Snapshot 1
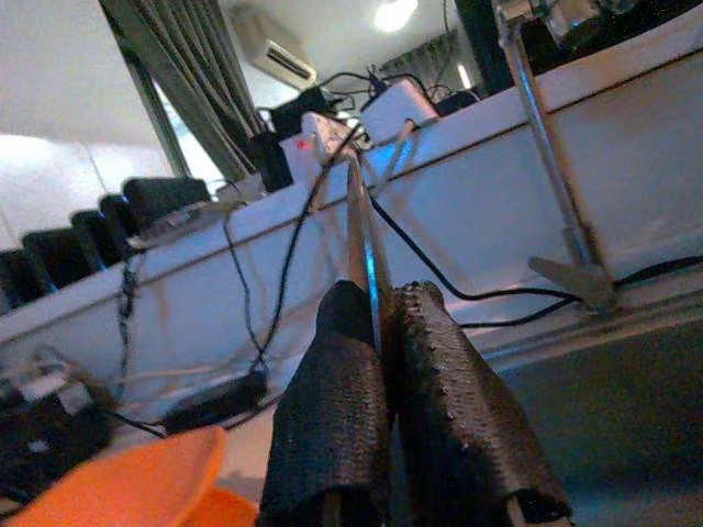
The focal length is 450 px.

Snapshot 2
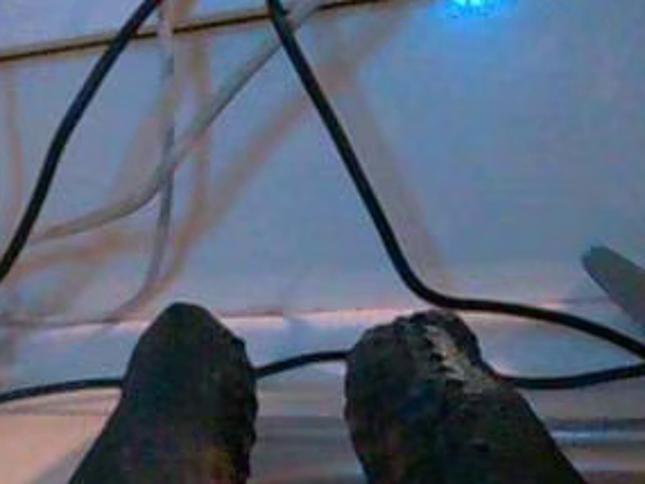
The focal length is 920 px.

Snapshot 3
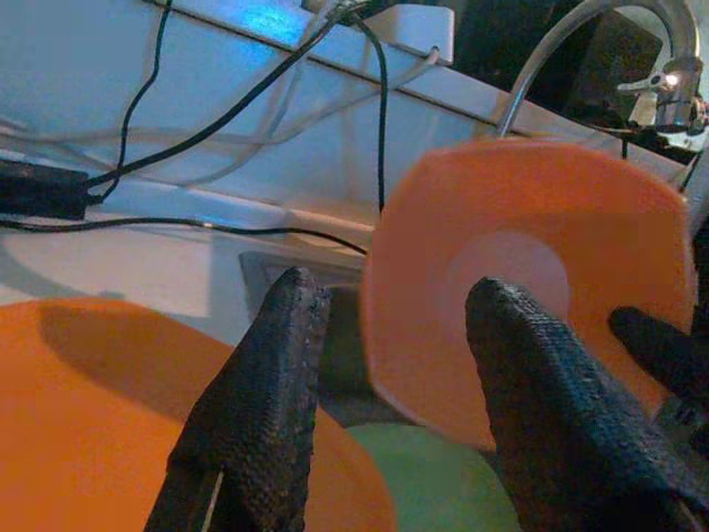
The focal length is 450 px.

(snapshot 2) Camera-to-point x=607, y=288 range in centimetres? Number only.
38.0
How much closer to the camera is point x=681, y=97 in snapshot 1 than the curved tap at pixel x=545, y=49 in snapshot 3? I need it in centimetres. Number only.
6.5
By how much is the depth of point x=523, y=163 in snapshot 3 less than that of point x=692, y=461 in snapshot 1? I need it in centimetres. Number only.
7.4
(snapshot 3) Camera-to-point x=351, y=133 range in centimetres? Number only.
50.7
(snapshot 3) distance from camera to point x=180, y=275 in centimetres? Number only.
38.2
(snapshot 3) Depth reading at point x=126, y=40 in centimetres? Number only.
39.5
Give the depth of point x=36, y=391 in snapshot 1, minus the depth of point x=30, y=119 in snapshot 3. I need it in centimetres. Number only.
20.8
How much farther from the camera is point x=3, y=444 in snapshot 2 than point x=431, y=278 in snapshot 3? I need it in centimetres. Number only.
12.6
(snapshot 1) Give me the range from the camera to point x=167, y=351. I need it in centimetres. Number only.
63.1
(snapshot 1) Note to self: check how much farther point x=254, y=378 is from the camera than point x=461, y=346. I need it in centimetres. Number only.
49.8
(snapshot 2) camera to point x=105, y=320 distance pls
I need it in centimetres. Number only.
53.8
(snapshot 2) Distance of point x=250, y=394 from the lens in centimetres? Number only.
9.6
